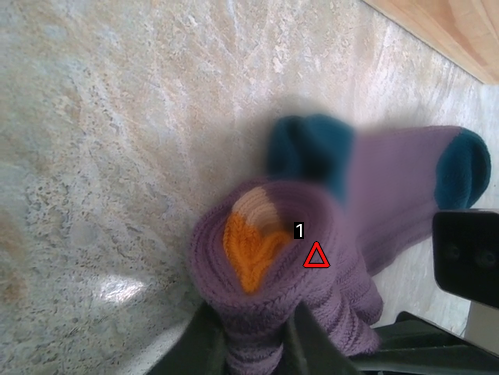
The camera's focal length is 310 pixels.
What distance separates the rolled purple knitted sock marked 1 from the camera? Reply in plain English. From the look of it, the rolled purple knitted sock marked 1 is 3.0 in from the camera.
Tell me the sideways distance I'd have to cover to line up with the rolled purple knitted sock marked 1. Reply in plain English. The left/right gap between the gripper fingers and the rolled purple knitted sock marked 1 measures 0.6 in right.
